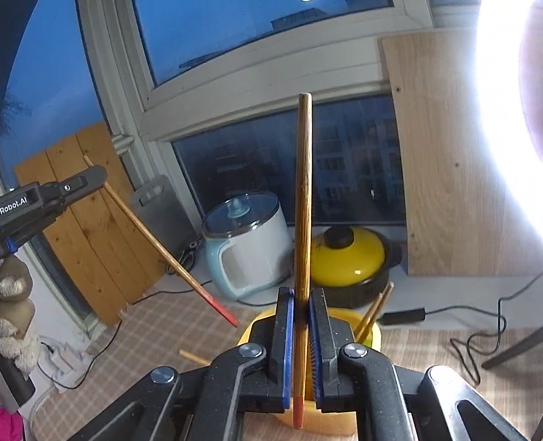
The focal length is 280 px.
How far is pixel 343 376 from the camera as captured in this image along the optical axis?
7.2 centimetres

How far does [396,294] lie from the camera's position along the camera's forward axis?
1.462ft

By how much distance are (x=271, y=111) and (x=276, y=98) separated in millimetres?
53

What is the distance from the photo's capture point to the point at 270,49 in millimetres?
439

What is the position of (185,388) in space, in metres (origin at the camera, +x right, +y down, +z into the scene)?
(-0.026, 0.049, 0.069)

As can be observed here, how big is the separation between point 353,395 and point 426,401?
0.83 inches

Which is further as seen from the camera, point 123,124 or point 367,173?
point 123,124

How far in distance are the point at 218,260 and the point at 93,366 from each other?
40.3 centimetres

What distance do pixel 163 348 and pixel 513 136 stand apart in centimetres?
71.4

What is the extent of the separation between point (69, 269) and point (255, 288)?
0.433 m

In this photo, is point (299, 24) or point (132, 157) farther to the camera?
point (132, 157)

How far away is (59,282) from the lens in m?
0.535

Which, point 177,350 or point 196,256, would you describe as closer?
point 177,350

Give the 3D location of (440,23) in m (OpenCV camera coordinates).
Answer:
(0.267, -0.325, 0.313)

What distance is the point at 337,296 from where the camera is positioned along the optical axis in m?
0.422

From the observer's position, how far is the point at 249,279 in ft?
1.782

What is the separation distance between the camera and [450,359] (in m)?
0.298

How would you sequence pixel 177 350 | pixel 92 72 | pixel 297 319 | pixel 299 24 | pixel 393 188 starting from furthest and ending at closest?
pixel 92 72 > pixel 393 188 > pixel 177 350 > pixel 299 24 > pixel 297 319

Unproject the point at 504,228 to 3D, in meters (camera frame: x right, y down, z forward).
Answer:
(0.377, 0.013, 0.344)

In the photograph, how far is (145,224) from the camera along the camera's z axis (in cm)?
70.9

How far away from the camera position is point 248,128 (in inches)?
24.46

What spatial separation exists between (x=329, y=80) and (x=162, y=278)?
2.085 feet

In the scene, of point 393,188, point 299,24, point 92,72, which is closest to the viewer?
point 299,24
